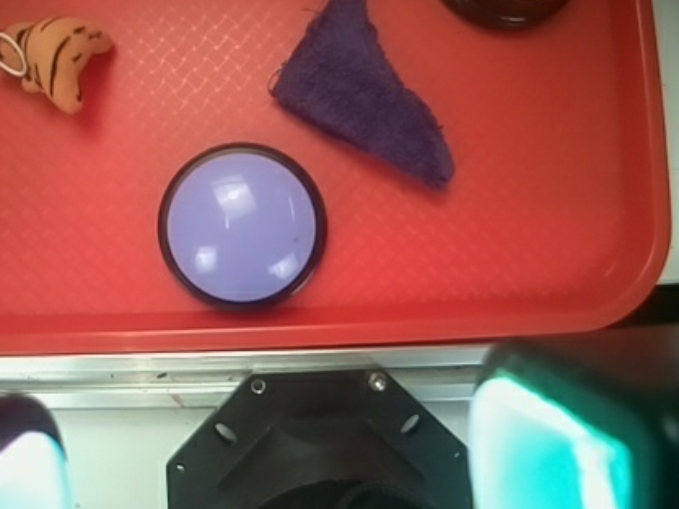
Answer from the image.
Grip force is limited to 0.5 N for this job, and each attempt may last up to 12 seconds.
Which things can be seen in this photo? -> A red tray holds a striped orange plush toy, a purple cloth, a black-rimmed lavender dome and a dark round object at the top edge, with black gripper parts below.
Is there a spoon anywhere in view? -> No, there's no spoon.
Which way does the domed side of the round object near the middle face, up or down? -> Up
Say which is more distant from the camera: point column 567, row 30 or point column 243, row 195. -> Point column 567, row 30.
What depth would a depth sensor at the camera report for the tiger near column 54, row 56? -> Approx. 244mm.
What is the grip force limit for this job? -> The grip force limit is 0.5 N.
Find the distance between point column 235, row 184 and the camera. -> Approx. 256mm.
